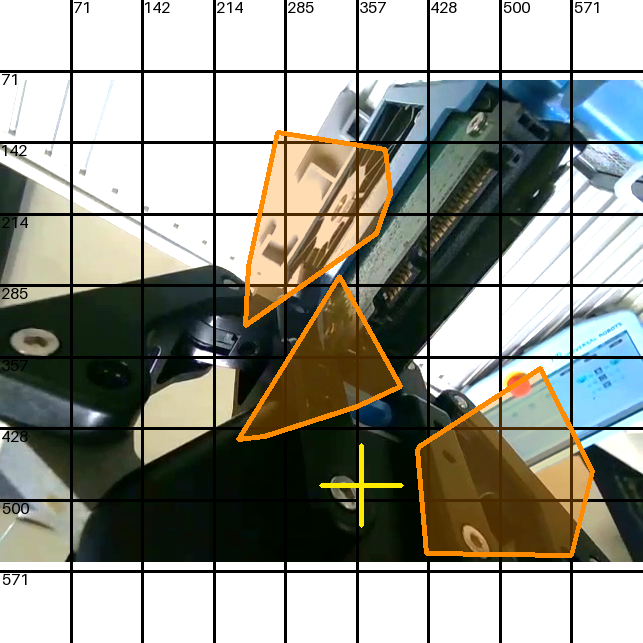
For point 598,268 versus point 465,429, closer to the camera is point 465,429.
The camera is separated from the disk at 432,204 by 10.5 cm.
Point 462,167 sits 9.8 cm from the camera.
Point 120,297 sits 8.6 cm from the camera.
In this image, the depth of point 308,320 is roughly 11.9 cm.
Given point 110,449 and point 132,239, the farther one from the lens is point 132,239.
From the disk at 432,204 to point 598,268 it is 52.5 cm.
